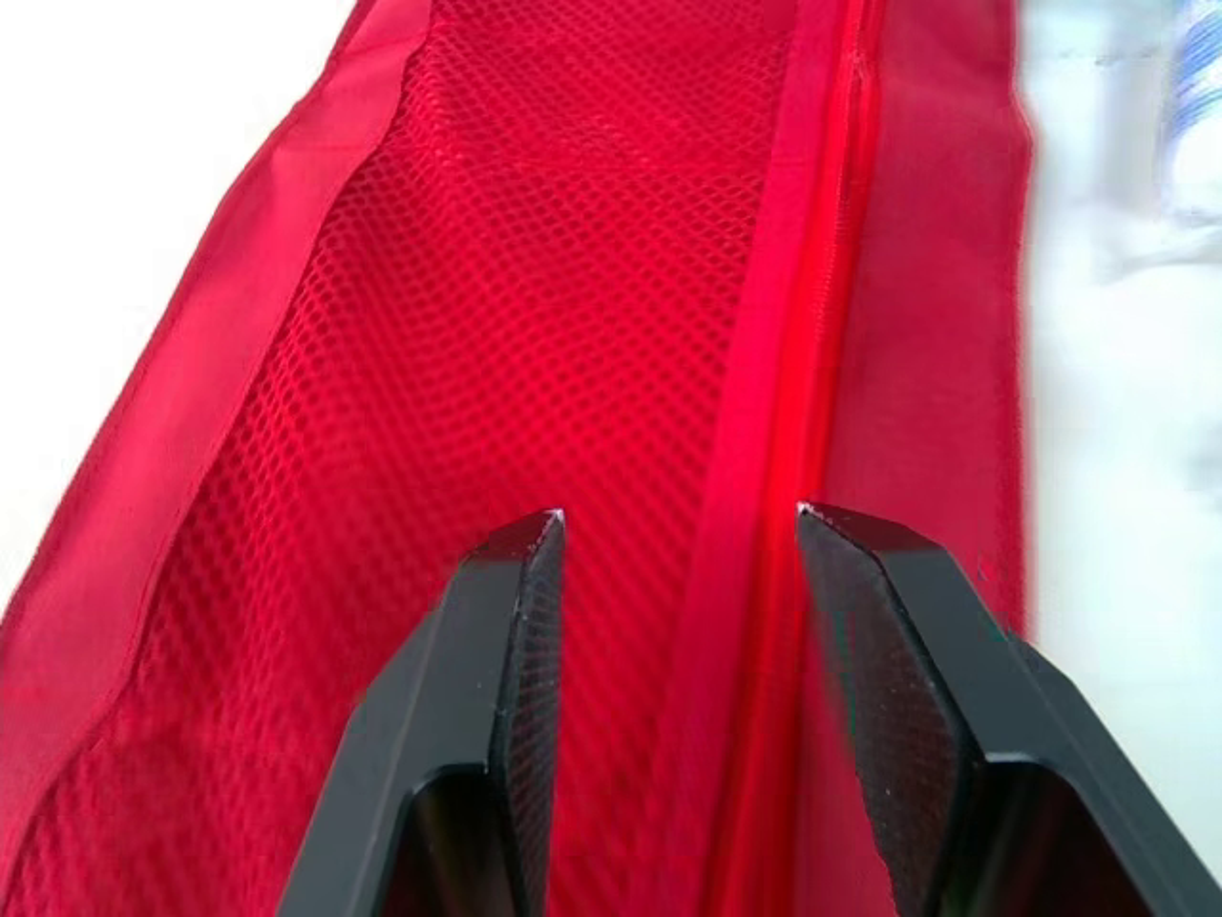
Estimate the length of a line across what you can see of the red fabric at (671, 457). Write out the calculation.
Real size ~ 18.4 cm
Endpoints: (88, 457), (1018, 457)
Apparent size = 1018 - 88 = 930 px
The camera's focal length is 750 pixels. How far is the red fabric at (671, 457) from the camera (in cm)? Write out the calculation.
Depth = focal length * real size / apparent size = 750 * 18.4 / 930 = 14.8 cm
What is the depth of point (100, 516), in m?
0.144
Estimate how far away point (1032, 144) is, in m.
0.166
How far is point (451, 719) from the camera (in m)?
0.060
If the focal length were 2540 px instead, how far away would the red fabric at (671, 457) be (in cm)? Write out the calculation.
Depth = focal length * real size / apparent size = 2540 * 18.4 / 930 = 50.3 cm
